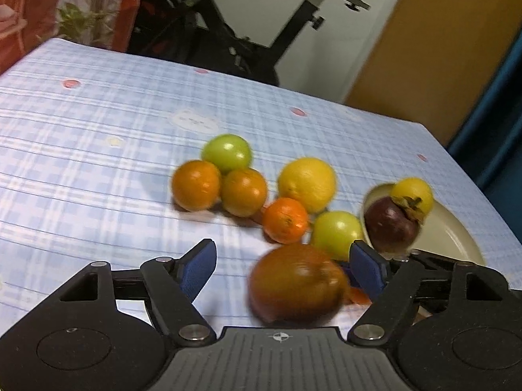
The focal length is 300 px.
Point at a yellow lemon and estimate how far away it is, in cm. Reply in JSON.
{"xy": [307, 179], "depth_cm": 25.4}
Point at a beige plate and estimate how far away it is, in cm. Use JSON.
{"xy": [444, 235], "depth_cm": 32.7}
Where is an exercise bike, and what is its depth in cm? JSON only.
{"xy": [180, 24], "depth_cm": 97.5}
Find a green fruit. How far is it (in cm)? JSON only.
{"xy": [228, 152], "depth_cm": 25.0}
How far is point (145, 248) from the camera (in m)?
0.194
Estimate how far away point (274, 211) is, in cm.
23.5
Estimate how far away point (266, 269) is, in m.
0.178
